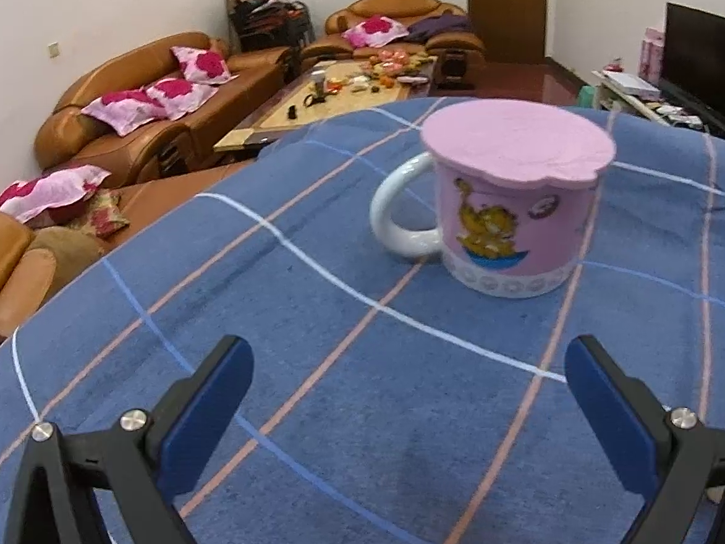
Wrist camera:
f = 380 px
**Question:** For someone standing behind the camera and looking the same way, is the pink mug to their right or left?
**Answer:** Right.

**Question:** If the robot grabbed at the view's centre and missed the pink mug, on which side of the pink mug did that attempt land, right or left?
**Answer:** Left.

